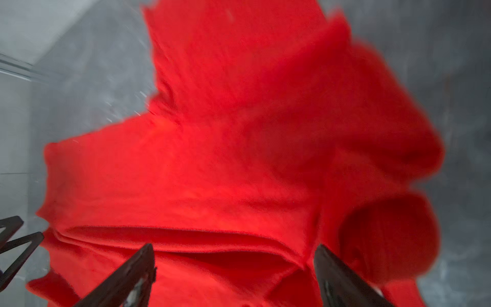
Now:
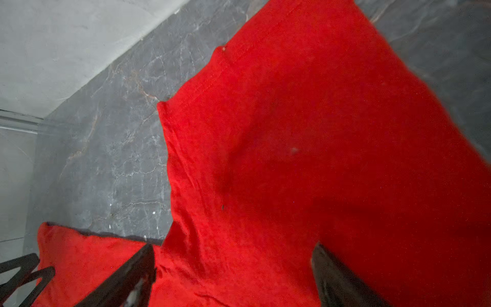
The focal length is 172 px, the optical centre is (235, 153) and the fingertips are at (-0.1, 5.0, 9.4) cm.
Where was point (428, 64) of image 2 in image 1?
out of view
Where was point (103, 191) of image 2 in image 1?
[102, 96]
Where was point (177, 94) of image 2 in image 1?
[158, 2]
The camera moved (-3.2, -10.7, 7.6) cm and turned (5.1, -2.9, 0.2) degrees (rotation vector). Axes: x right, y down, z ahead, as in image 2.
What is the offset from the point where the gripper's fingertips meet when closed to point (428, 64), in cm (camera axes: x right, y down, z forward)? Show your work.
Same point in image 1: out of view, so can't triangulate
Depth by eye: about 8.1 cm
Right of the camera: about 9.2 cm
Down from the camera: about -3.9 cm
Offset = (right, down, depth) - fingertips = (9.2, -3.9, 8.1) - (-0.1, 5.0, 9.4) = (9.3, -8.9, -1.3) cm
If I closed now, would that point be between the fingertips? no
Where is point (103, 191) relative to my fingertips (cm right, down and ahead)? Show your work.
Same point in image 1: (102, 96)
Lens distortion: small, but non-square pixels can throw off triangulation
Depth by eye: about 22.7 cm
Right of the camera: about -17.3 cm
Down from the camera: about 4.6 cm
Offset = (right, down, depth) - fingertips = (-17.3, 4.6, 22.7) - (-0.1, 5.0, 9.4) = (-17.2, -0.4, 13.3) cm
If I closed now, would that point be between the fingertips? no
